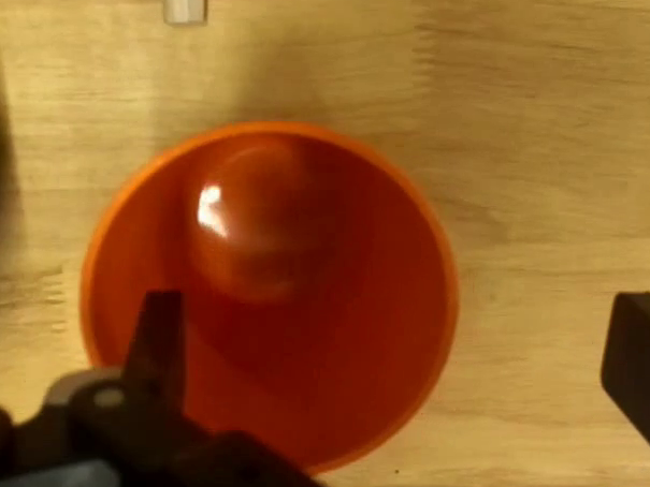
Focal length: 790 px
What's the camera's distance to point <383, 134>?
0.235 meters
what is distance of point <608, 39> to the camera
0.232 meters
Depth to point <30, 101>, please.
0.226 meters
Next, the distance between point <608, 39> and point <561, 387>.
0.108 meters
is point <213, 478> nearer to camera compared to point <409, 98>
Yep
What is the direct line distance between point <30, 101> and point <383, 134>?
0.105 meters
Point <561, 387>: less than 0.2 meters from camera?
Nope
